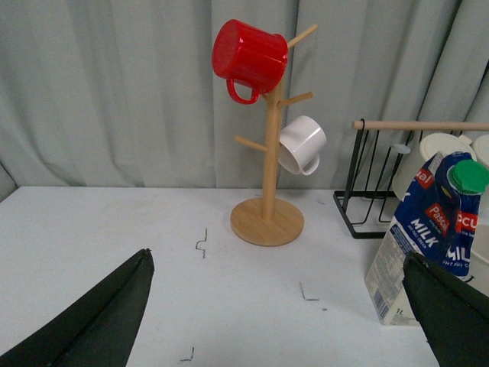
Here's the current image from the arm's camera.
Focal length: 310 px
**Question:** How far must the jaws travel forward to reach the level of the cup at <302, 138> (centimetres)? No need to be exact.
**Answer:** 36

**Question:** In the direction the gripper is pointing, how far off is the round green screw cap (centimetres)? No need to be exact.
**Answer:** 16

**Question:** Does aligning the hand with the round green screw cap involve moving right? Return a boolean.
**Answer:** True

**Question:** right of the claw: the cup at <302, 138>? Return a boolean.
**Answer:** True

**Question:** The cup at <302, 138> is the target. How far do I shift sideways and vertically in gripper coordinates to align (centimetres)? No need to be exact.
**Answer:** 8 to the right and 10 down

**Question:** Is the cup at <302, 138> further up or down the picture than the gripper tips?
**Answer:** Up

